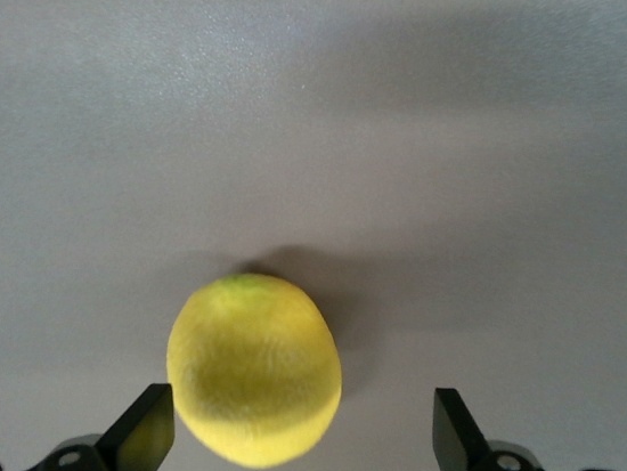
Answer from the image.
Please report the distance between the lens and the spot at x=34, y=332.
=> 22.9 centimetres
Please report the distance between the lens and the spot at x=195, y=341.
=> 16.3 centimetres
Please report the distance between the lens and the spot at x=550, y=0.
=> 15.5 centimetres
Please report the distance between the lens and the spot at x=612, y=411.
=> 21.6 centimetres
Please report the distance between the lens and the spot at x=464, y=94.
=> 16.9 centimetres
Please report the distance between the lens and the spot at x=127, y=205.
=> 19.9 centimetres
